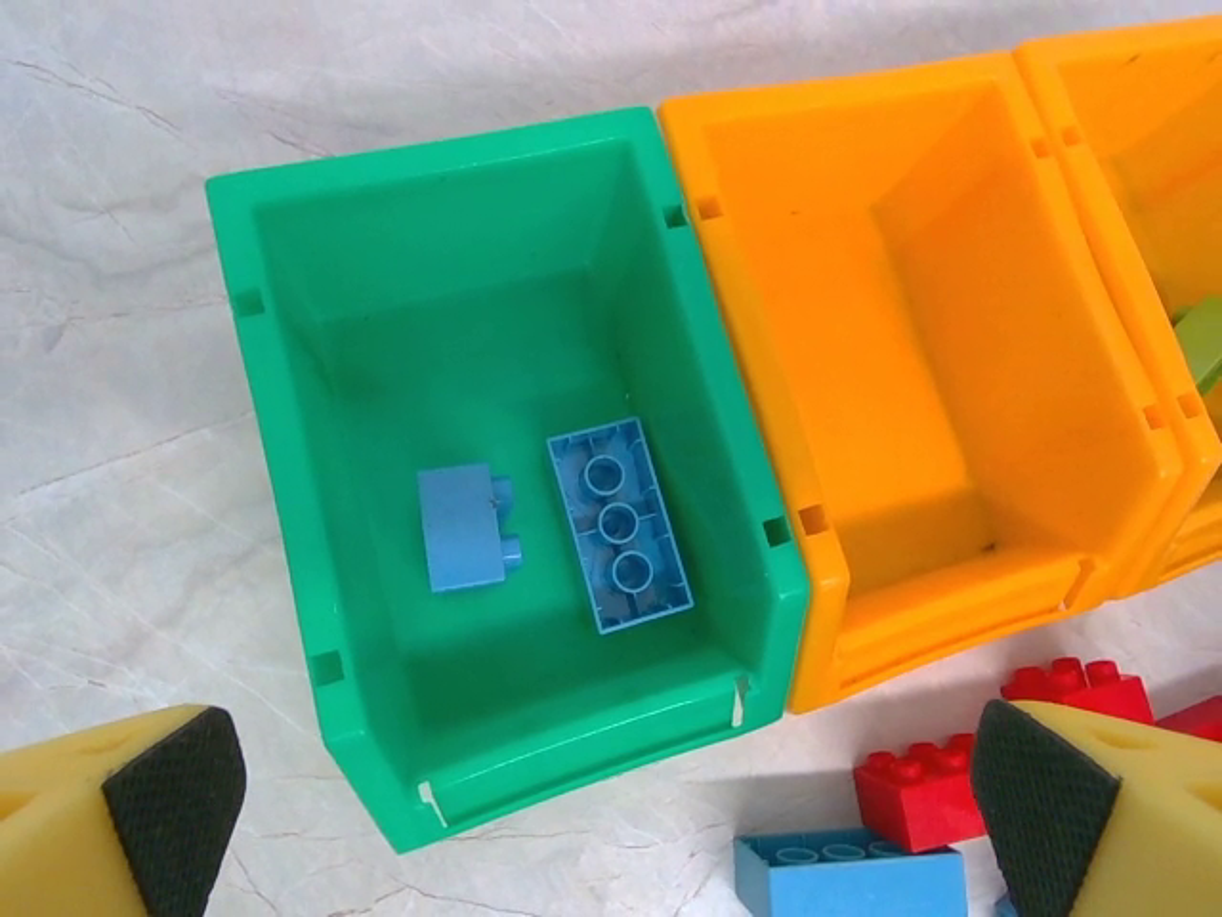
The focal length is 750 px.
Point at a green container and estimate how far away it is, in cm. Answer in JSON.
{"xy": [478, 297], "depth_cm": 26.8}
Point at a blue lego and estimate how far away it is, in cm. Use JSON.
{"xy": [604, 469], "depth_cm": 24.8}
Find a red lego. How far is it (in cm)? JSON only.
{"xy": [1096, 688], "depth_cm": 24.7}
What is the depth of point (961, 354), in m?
0.274
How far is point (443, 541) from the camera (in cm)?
19.0
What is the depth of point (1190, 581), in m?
0.294
